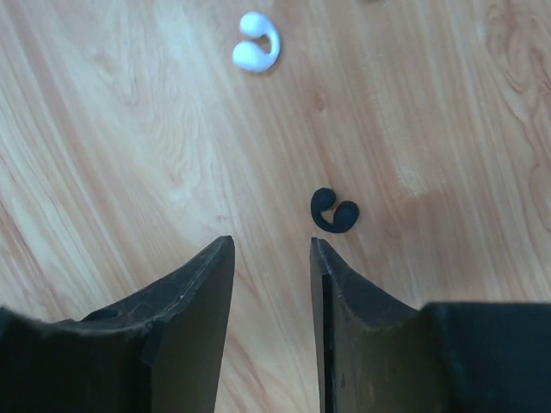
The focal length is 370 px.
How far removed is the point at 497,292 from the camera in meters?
0.212

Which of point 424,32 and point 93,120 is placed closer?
point 424,32

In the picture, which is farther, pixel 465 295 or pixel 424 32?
pixel 465 295

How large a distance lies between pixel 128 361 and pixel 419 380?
4.3 cm

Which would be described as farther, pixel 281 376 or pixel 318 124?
pixel 281 376

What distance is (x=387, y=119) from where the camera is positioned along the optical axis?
196 mm

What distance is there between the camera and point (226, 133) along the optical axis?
20.3 centimetres

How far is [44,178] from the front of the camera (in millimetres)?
215

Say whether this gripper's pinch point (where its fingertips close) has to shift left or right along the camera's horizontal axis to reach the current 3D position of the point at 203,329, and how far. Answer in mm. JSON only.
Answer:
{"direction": "left", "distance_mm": 18}

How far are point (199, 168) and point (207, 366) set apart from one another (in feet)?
0.403

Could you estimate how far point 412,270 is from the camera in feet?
0.698

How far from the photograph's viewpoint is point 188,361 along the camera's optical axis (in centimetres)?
8.9

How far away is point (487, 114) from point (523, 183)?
0.144 feet

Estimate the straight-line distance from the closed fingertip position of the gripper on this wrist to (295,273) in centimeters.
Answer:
7.3

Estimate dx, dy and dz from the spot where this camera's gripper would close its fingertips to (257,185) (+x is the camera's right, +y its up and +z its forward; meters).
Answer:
(-0.007, 0.029, 0.059)

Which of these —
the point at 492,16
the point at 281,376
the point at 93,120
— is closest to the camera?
the point at 492,16

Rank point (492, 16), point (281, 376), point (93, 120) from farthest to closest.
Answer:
point (281, 376)
point (93, 120)
point (492, 16)

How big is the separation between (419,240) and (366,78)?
9.5cm

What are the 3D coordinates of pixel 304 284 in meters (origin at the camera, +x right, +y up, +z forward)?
(0.017, -0.046, 0.219)

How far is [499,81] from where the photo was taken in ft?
0.619

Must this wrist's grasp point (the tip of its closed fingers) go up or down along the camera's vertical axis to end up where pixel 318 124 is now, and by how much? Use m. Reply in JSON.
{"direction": "up", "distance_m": 0.062}

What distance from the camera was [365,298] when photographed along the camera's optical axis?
0.085 m

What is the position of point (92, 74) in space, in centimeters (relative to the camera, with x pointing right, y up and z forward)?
(-9.9, 7.2, 20.2)

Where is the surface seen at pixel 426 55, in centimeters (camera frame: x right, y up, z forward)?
(7.9, 7.8, 18.9)

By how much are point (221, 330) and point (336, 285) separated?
0.056m

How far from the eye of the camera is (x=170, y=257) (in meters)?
0.221
